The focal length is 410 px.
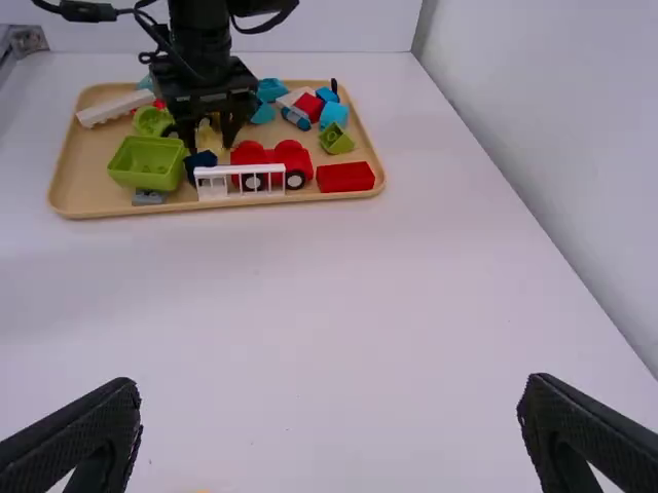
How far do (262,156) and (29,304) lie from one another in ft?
0.894

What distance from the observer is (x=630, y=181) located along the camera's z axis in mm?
405

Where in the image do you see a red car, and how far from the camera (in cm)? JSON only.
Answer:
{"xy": [293, 163], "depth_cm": 46.6}

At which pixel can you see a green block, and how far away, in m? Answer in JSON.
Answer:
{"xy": [147, 160], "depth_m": 0.448}

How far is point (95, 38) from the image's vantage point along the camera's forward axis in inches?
25.06

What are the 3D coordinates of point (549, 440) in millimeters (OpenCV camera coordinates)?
(46, 39, 83)

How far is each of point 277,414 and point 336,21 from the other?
2.170ft

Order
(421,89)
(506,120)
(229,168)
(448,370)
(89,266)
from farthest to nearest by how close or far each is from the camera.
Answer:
(421,89), (506,120), (229,168), (89,266), (448,370)

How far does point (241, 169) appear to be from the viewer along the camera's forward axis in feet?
1.415

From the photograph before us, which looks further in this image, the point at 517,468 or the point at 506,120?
the point at 506,120

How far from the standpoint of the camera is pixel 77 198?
436mm

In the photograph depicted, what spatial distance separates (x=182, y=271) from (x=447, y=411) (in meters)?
0.273

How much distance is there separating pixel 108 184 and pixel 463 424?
440 mm

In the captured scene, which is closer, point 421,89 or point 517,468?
point 517,468

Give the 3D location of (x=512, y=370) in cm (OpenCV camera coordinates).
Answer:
(16.5, 10.8, 36.3)

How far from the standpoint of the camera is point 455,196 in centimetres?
51.2

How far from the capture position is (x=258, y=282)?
0.394m

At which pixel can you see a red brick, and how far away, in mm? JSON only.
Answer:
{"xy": [346, 178], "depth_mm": 474}

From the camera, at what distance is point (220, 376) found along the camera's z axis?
0.330 m

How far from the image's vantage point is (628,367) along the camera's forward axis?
0.379 metres

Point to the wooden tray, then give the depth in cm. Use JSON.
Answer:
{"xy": [124, 215], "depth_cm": 43.0}

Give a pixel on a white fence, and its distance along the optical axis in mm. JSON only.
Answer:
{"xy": [242, 182], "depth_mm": 446}
